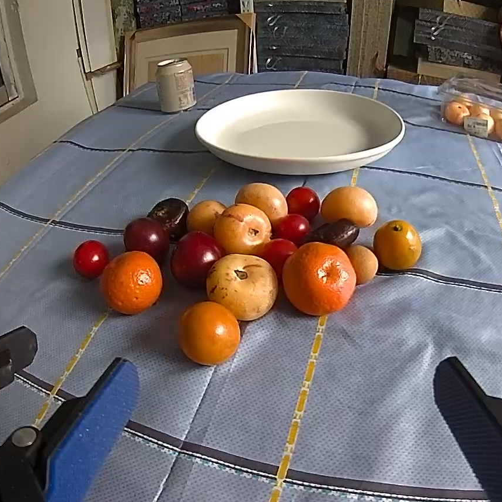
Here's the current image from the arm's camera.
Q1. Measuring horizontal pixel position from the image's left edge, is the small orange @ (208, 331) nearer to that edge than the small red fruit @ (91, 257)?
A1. No.

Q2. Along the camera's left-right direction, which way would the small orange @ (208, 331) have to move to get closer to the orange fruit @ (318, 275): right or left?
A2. Right.

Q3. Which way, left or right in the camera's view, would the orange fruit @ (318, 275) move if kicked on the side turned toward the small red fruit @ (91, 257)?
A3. Right.

